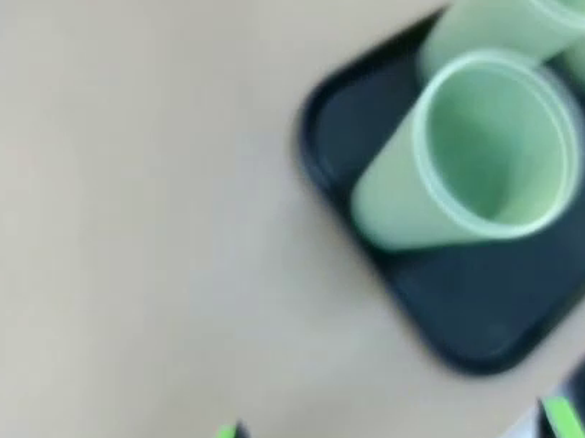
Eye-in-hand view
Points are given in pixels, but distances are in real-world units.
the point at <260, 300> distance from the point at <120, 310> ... 0.099 m
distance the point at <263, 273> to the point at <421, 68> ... 0.203 m
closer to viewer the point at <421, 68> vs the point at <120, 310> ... the point at <120, 310>
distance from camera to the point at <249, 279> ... 0.362 m
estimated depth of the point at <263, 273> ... 0.364 m
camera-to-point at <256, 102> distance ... 0.379 m
